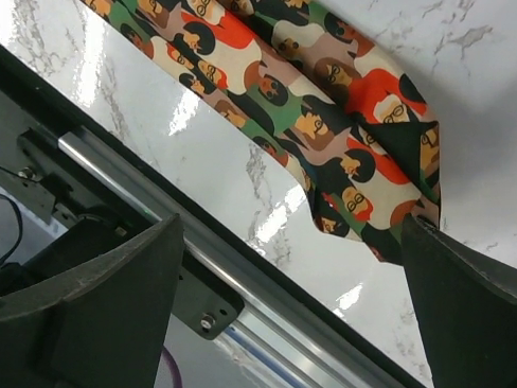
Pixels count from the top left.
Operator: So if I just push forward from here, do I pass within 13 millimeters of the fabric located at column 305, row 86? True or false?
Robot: False.
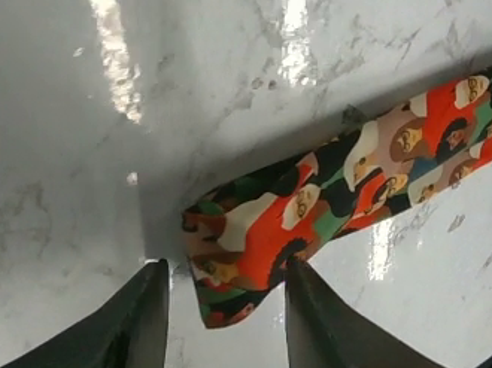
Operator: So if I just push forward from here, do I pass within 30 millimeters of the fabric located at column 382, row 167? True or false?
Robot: False.
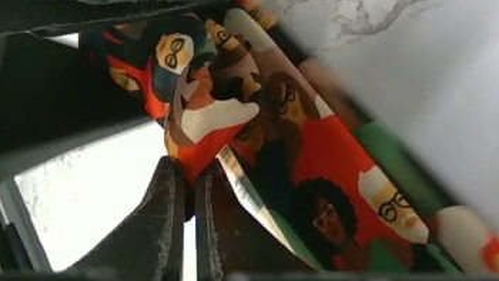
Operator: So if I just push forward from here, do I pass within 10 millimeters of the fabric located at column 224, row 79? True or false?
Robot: False.
